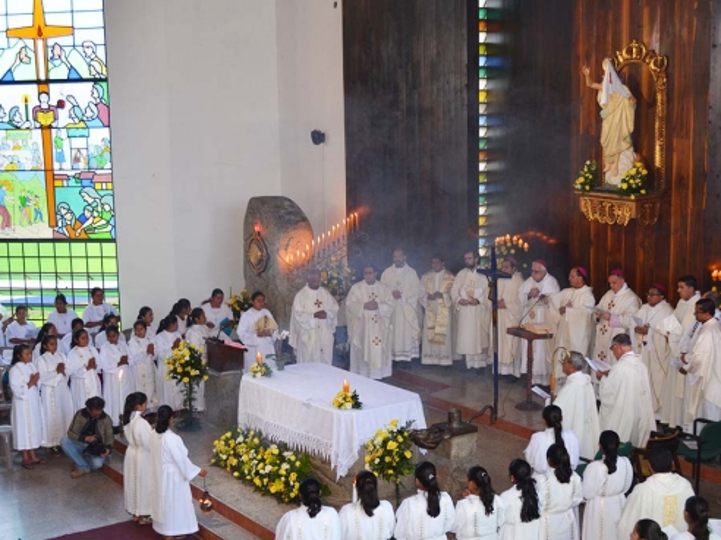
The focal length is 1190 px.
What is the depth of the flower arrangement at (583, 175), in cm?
1440.6
